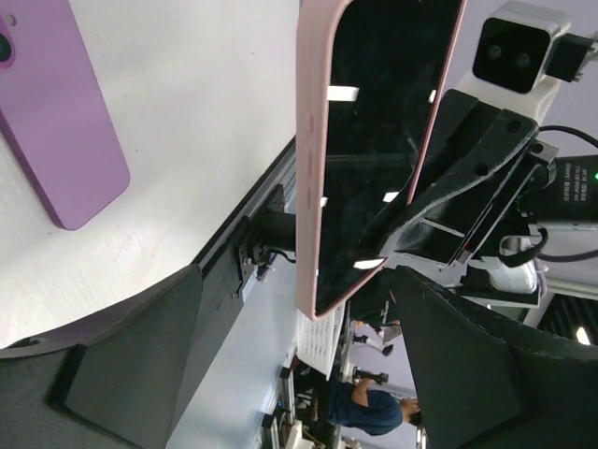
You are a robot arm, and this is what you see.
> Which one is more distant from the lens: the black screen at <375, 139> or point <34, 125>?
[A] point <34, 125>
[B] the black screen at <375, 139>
A
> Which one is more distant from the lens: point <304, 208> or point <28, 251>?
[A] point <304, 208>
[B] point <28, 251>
B
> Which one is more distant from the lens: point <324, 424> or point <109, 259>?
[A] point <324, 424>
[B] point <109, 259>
A
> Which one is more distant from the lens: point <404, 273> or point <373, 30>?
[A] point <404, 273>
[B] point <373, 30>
A
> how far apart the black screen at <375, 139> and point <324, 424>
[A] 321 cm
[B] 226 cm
A
